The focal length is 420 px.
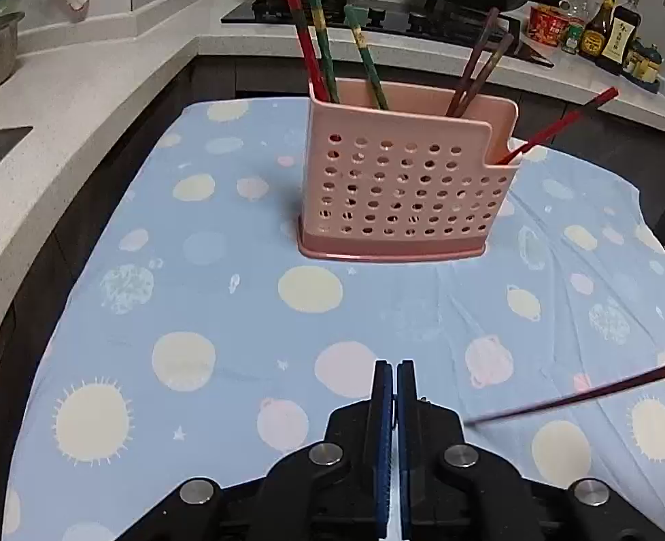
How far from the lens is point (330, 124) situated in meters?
0.285

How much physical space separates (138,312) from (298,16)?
258mm

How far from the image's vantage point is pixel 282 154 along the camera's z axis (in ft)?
1.589

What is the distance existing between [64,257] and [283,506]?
1.427 feet

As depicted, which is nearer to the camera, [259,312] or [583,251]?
[259,312]

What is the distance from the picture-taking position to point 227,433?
0.835 ft

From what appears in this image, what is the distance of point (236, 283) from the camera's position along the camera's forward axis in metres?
0.344

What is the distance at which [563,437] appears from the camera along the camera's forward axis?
0.261m

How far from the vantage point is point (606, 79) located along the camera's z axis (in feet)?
2.810

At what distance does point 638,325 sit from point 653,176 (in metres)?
0.848

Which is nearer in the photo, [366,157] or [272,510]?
[272,510]

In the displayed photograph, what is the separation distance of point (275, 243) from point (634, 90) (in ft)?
3.640

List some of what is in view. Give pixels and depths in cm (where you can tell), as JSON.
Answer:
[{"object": "dark-red tapered chopstick", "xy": [612, 386]}, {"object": "spotted blue cloth", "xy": [231, 312], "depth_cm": 32.3}, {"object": "perforated pink plastic holder", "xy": [404, 186], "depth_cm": 32.4}]

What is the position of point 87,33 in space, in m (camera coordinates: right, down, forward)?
(-0.519, -0.464, 0.642)

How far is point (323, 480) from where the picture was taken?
7.4 centimetres

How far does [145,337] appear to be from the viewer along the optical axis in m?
0.298

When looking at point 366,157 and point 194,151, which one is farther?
point 194,151

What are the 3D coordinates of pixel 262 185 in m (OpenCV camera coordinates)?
(-0.075, -0.089, 0.436)
